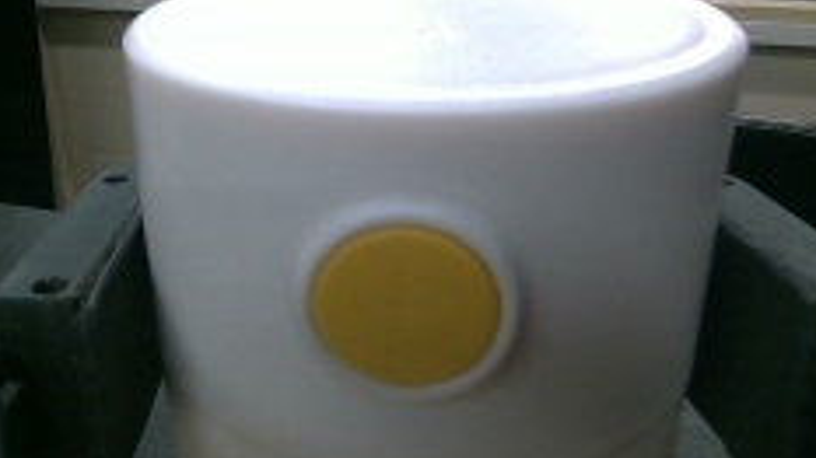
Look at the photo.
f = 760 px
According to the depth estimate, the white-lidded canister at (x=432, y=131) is 6 cm from the camera.
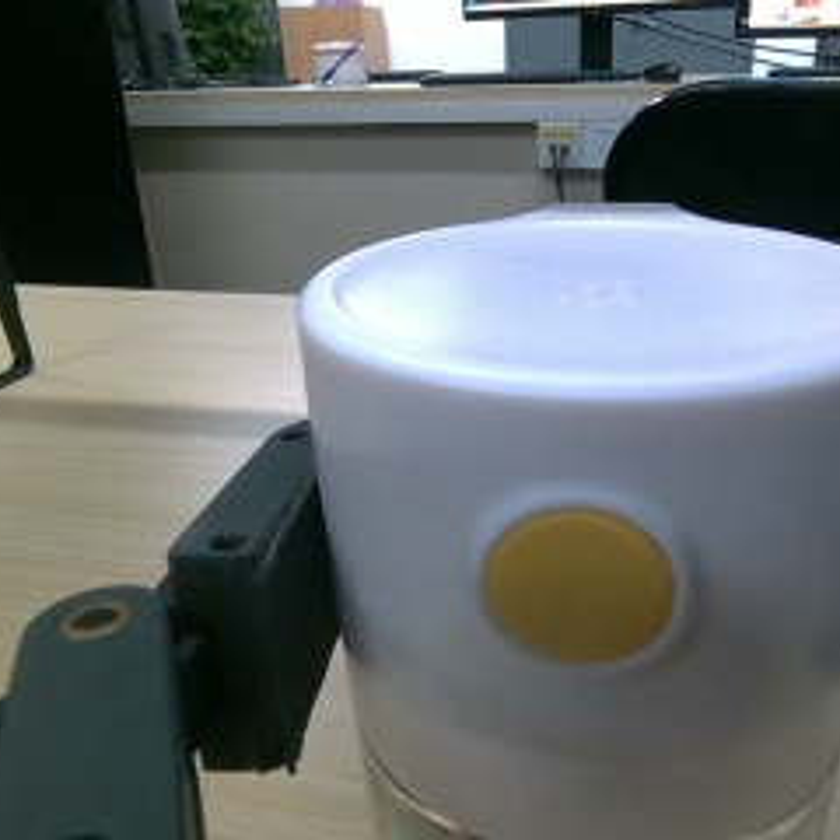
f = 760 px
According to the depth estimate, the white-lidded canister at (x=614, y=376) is 6 cm from the camera.
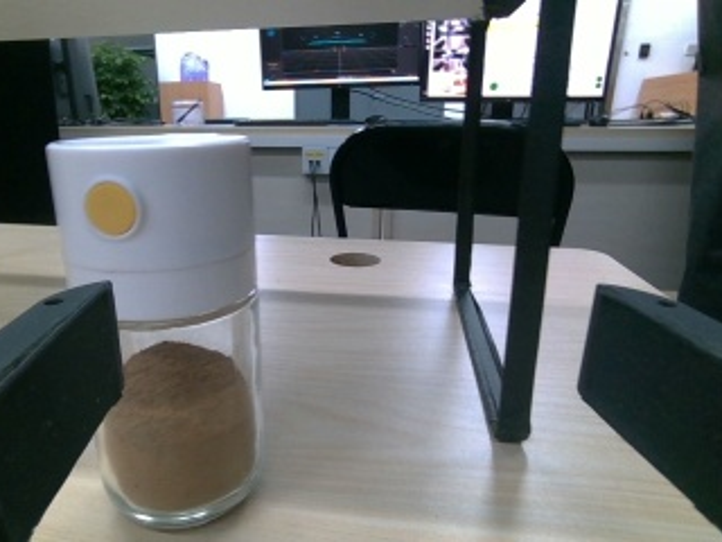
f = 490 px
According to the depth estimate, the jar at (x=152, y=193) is 13 cm from the camera.
